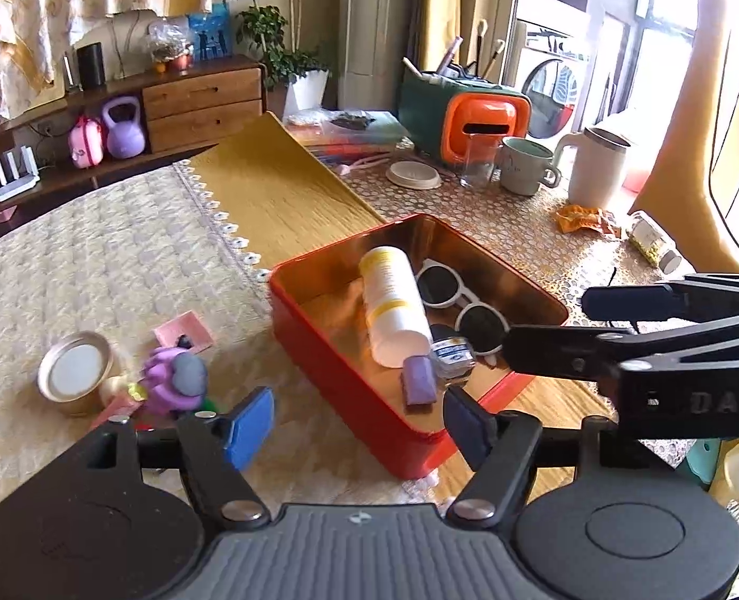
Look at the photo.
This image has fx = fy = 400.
Input: Is the distance from the camera to the cream cloth at x=73, y=275 smaller than the distance from the camera to the round lid at x=75, y=371? Yes or no?
Output: no
Input: What's the spatial distance between the purple block at x=419, y=384 and pixel x=112, y=75?
Output: Approximately 1.920 meters.
Input: Estimate the camera's range to pixel x=322, y=393.
Output: It's roughly 0.288 meters from the lens.
Input: For the white bottle at x=395, y=312 and pixel x=112, y=75, which is farther from the camera?
Output: Pixel x=112, y=75 is the more distant one.
Input: What's the distance from my viewpoint to the purple toy at x=177, y=379?
Output: Somewhere near 0.239 meters.
